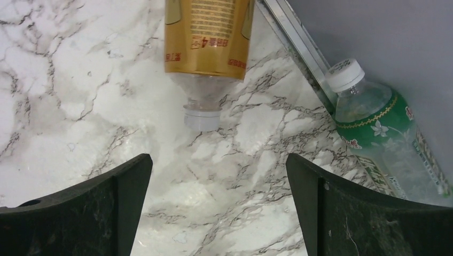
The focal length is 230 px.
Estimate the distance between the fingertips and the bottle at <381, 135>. about 151 mm
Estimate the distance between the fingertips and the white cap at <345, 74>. about 138 mm
